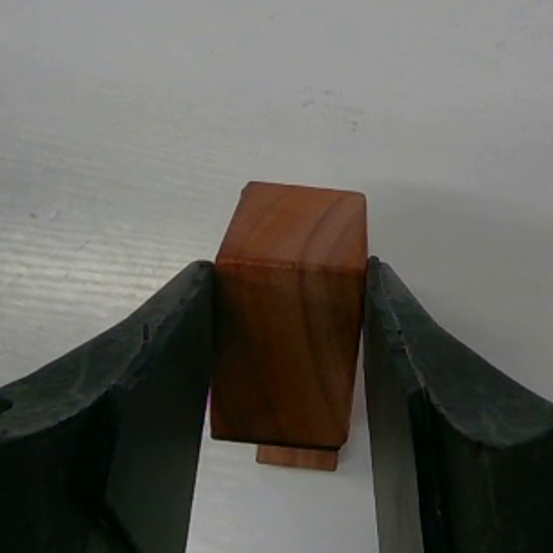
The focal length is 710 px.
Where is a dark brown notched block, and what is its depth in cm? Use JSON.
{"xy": [292, 254], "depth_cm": 14.3}
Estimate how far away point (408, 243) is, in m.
0.292
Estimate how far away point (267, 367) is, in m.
0.149
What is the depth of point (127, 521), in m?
0.082
